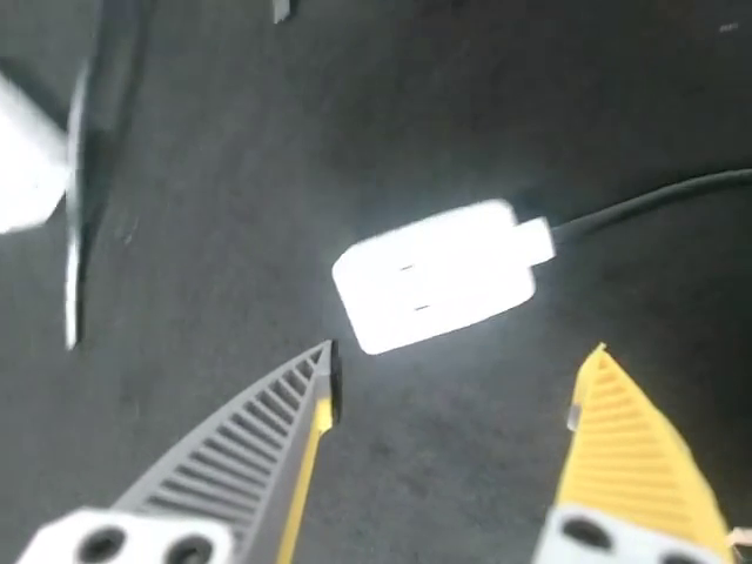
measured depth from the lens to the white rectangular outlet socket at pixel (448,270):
14.4cm
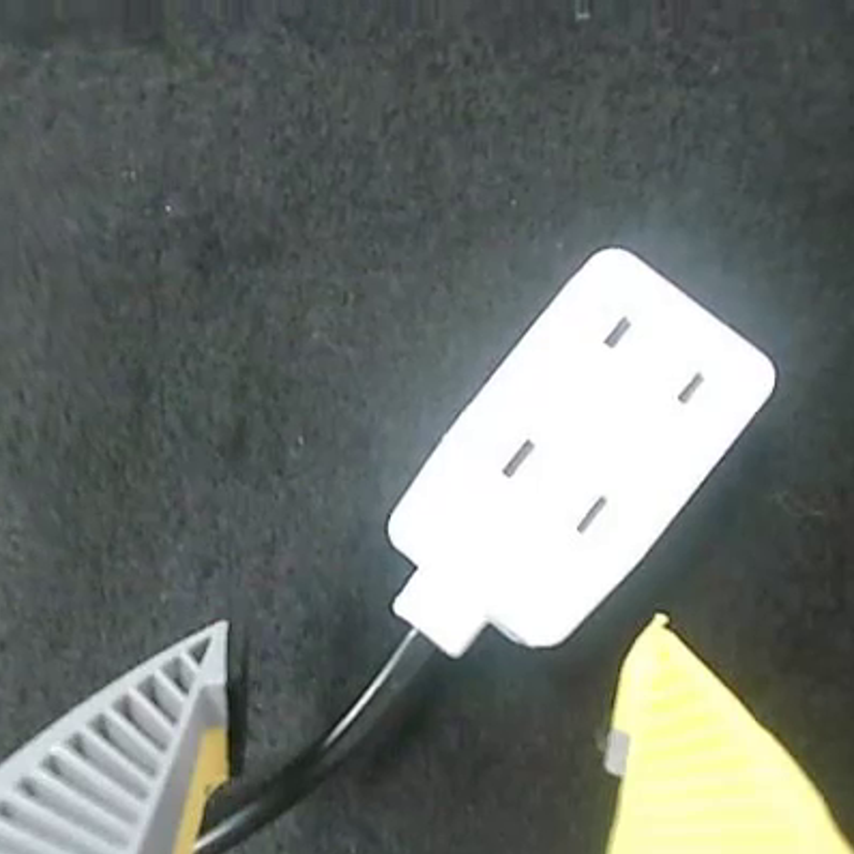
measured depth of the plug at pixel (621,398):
12.8cm
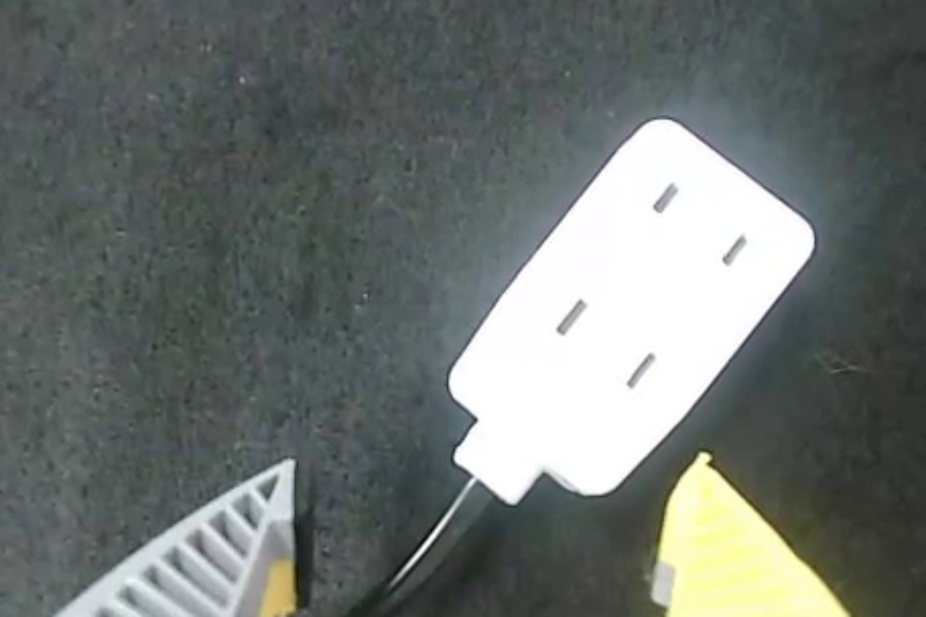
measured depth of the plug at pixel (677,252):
12.8cm
